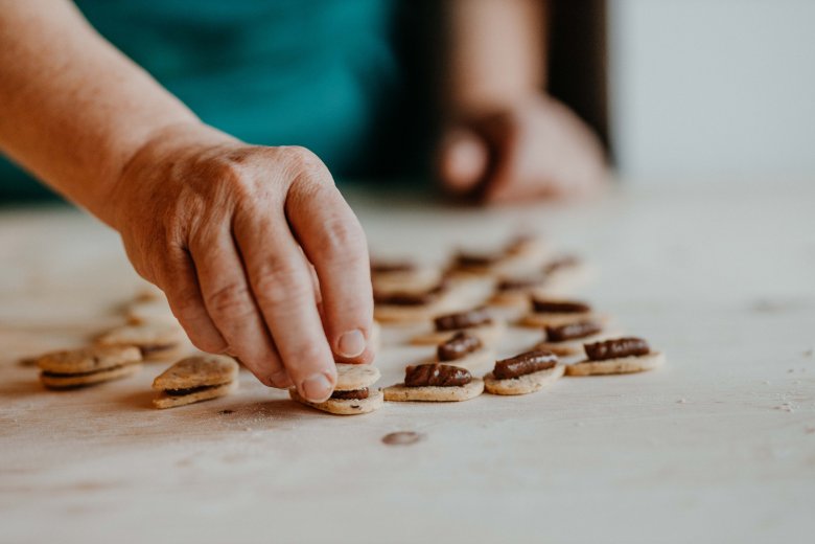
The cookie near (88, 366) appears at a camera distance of 560 millimetres.
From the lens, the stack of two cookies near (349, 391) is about 520 millimetres away.
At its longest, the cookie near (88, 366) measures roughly 46 millimetres.
